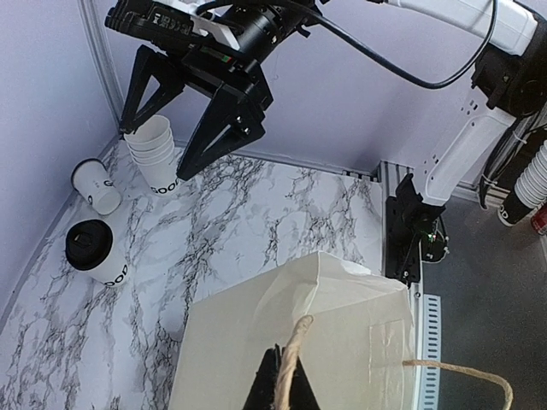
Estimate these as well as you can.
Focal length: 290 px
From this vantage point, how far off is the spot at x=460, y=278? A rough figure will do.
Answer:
The camera sees the spot at x=460, y=278 at a depth of 498mm.
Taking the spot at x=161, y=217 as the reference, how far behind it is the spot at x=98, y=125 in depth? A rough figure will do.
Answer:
The depth of the spot at x=98, y=125 minus the depth of the spot at x=161, y=217 comes out to 95mm.
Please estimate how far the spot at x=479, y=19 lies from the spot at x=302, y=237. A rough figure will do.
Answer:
Measured point to point, the spot at x=479, y=19 and the spot at x=302, y=237 are 450mm apart.
